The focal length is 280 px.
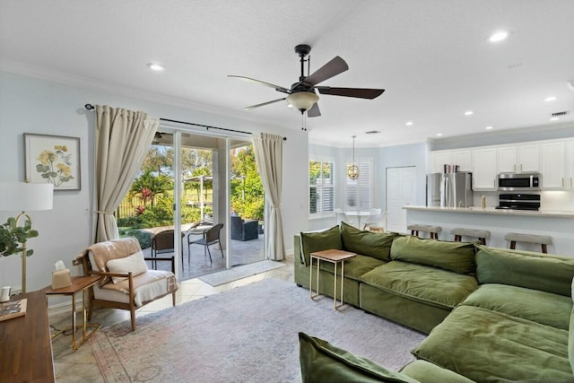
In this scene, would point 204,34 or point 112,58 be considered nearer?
point 204,34

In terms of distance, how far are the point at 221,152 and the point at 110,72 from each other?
80.9 inches

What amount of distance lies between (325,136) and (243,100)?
360 cm

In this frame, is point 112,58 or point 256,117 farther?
point 256,117

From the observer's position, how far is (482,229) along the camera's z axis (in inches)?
184

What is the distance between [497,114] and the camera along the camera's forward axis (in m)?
5.05

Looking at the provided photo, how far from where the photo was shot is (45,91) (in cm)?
319

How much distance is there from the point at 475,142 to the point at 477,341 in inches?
265

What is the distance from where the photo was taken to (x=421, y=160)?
25.2 ft

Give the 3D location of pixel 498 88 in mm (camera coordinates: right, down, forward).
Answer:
(2827, -1381, 3734)

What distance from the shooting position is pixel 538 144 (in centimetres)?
591

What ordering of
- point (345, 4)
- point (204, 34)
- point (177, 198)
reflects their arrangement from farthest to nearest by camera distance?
point (177, 198) > point (204, 34) > point (345, 4)

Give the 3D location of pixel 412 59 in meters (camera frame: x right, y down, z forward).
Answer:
(1.30, -1.37, 2.89)

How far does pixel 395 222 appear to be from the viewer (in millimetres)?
8195

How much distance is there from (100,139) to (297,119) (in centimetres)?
335

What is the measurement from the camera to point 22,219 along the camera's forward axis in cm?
306

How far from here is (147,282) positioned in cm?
304

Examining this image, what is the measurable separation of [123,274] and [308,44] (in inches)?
116

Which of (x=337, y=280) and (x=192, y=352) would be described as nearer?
(x=192, y=352)

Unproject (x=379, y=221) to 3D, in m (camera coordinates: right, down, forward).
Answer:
(2.26, 0.72, 6.79)

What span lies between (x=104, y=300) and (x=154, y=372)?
116cm

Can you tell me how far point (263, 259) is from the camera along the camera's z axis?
5543 millimetres

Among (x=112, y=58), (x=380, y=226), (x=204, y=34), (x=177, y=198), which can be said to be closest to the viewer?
(x=204, y=34)
